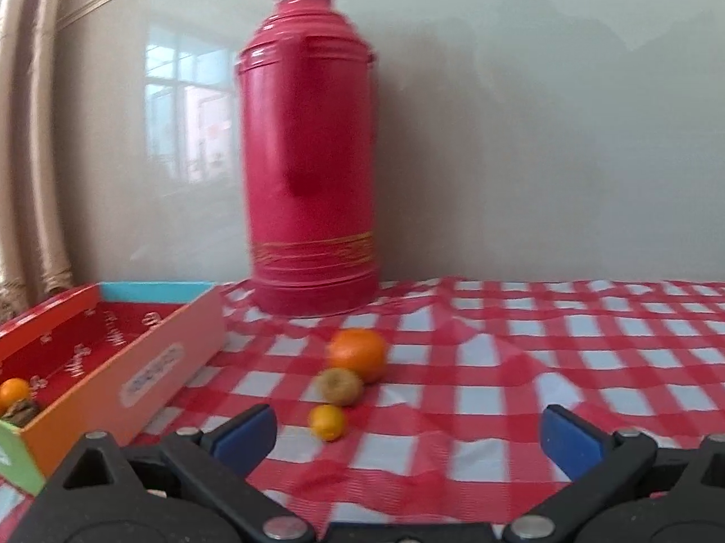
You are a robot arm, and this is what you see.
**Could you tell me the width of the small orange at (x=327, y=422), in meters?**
0.022 meters

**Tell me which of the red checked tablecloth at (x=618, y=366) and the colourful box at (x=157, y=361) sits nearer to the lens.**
the colourful box

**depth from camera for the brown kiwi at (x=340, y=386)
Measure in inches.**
10.0 inches

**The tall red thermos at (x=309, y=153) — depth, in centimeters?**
34.7 centimeters

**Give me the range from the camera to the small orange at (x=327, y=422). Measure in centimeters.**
22.3 centimeters

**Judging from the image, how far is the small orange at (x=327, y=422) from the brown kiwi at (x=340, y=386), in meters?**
0.035 meters

